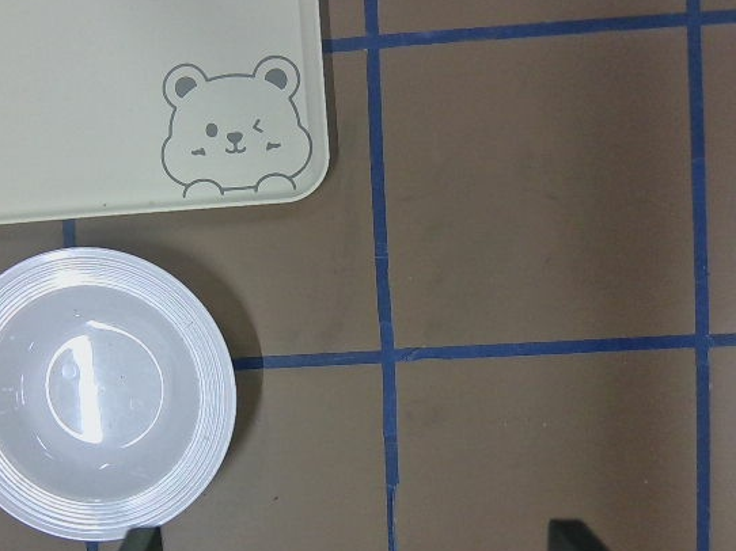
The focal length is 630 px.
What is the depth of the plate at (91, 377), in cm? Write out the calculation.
Real span ~ 22.2 cm
Edges: (90, 249), (90, 539)
Apparent span = 539 - 249 = 290 px
Depth = focal length * real span / apparent span = 630 * 22.2 / 290 = 48.2 cm
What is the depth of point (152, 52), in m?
0.485
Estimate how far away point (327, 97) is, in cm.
48.2
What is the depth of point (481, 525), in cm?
49.9
